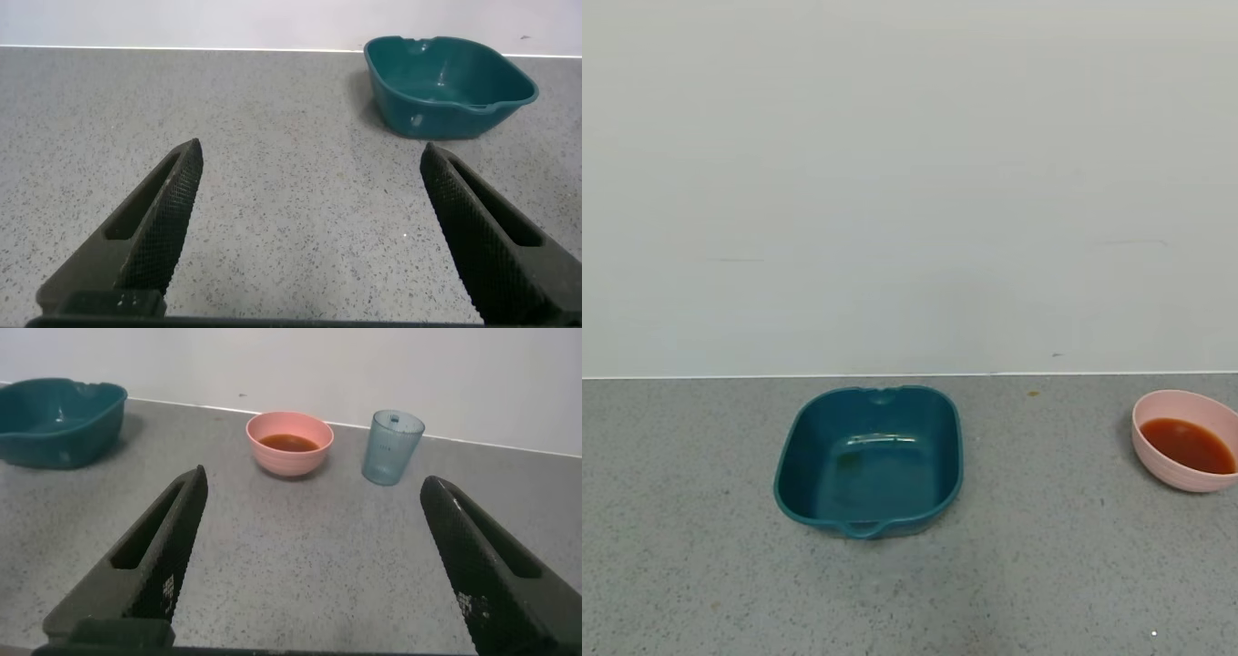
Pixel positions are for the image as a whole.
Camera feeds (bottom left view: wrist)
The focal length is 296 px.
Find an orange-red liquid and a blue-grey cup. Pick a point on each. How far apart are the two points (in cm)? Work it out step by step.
Orange-red liquid: at (290, 443), depth ≈ 55.9 cm
Blue-grey cup: at (392, 447), depth ≈ 46.9 cm
Offset in the image plane ≈ 16.3 cm
Depth offset = 55.9 − 46.9 = 9.0 cm
Total distance = √(offset in the image plane² + depth offset²) = √(16.3² + 9.0²) = 18.6 cm
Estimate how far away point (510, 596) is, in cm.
7.3
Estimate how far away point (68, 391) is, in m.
0.563
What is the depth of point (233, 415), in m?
0.680
